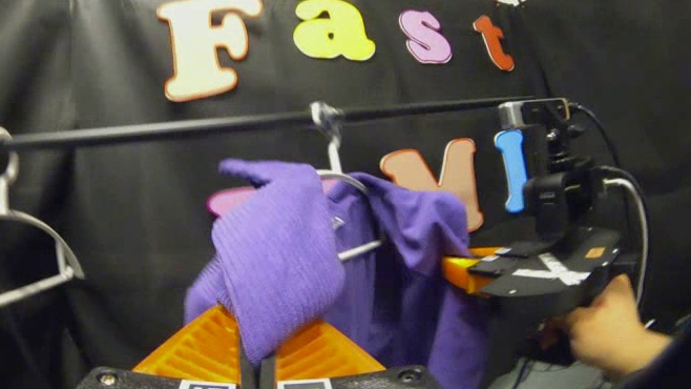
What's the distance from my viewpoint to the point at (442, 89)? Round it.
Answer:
0.93 metres
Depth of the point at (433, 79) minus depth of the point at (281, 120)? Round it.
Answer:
0.58 metres
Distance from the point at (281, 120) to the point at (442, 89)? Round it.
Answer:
0.73 metres
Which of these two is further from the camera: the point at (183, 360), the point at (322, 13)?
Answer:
The point at (322, 13)
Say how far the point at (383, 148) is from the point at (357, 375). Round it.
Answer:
0.74 metres
